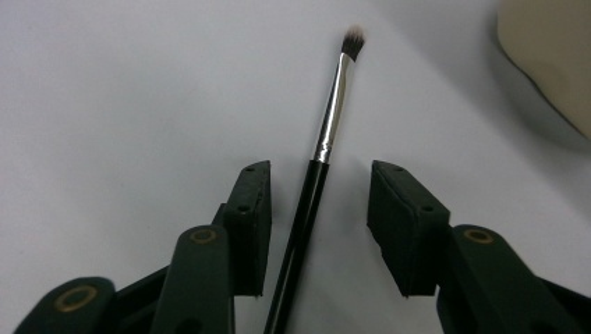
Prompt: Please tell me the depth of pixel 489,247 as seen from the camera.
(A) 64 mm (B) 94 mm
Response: A

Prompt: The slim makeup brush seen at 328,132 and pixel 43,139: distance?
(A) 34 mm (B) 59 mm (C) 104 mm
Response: C

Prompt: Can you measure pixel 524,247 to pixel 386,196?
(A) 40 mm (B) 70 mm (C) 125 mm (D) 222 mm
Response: B

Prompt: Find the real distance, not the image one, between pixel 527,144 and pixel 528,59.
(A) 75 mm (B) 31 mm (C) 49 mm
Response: B

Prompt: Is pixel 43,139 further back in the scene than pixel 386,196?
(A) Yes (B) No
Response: A

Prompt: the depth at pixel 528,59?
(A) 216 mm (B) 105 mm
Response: B

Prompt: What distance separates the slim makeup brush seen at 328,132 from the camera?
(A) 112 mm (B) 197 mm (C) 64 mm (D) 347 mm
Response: A

